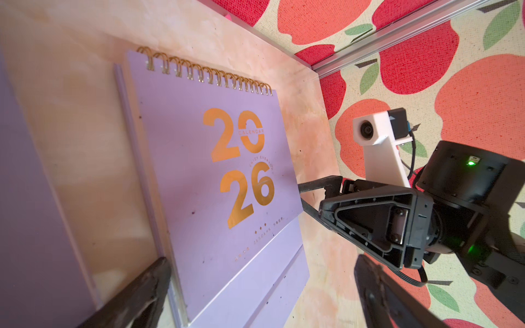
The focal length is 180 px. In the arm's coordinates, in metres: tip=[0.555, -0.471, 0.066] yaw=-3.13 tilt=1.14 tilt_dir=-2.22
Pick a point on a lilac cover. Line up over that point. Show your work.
Lilac cover: pixel (208, 246)
Going straight down, the gripper lands at: (220, 259)
Offset right in the image ≈ -0.009 m
Offset up in the image ≈ 0.007 m
Image right, in the arm's axes = (cos(yaw), sin(yaw)) = (cos(-3.13), sin(-3.13)) = (-1.000, -0.012)
Image up, in the arm's axes = (-sin(yaw), cos(yaw)) = (0.012, -1.000)
Move = offset right * image right + offset up * image up = -0.009 * (-1.000, -0.012) + 0.007 * (0.012, -1.000) = (0.009, -0.007) m
New position = tip + move = (0.555, -0.471) + (0.009, -0.007) = (0.564, -0.478) m
Length of the move = sqrt(0.009^2 + (-0.007)^2) = 0.011 m
Already lined up (within 0.02 m)? 0.011 < 0.02, so yes
